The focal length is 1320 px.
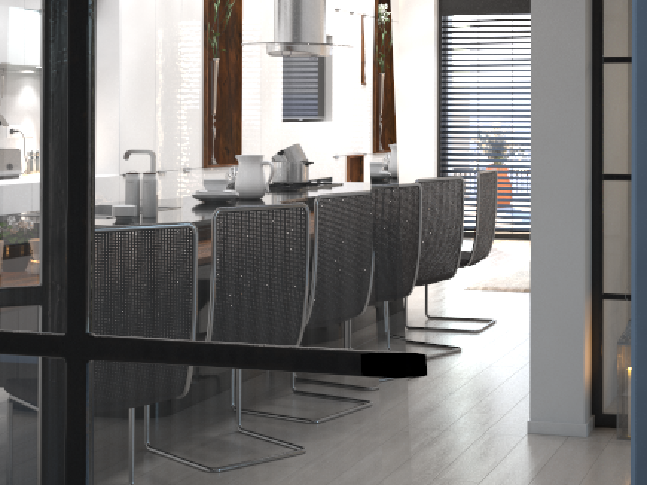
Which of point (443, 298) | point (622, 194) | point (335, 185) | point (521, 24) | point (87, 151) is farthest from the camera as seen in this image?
point (521, 24)

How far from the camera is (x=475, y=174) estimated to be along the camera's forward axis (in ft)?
48.4

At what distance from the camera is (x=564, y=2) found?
553cm

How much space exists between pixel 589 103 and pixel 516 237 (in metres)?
8.81

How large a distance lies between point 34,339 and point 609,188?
437 centimetres

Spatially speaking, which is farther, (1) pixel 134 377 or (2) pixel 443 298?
(2) pixel 443 298

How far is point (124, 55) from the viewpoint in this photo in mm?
1605

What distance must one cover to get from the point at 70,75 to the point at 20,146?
11 centimetres

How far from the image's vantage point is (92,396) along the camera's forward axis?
65.3 inches

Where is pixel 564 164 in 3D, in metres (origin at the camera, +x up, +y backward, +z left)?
(0.33, -5.60, -1.03)

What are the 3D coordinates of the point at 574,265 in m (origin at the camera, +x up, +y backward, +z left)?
(-0.10, -5.63, -1.08)

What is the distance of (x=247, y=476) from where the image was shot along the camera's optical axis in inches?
62.6

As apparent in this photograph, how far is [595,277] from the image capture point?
19.0ft

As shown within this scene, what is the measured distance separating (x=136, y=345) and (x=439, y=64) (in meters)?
13.2

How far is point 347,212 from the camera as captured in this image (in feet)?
4.97

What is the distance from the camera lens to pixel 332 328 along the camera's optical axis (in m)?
1.53

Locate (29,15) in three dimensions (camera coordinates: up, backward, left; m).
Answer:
(0.28, -1.65, 0.36)

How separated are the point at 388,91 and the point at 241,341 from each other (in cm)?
34

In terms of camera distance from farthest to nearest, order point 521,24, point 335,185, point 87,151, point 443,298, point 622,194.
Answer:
point 521,24 > point 443,298 > point 622,194 > point 87,151 > point 335,185

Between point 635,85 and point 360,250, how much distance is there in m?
0.37

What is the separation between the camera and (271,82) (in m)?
1.54

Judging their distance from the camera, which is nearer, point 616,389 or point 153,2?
point 153,2

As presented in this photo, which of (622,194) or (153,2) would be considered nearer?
(153,2)
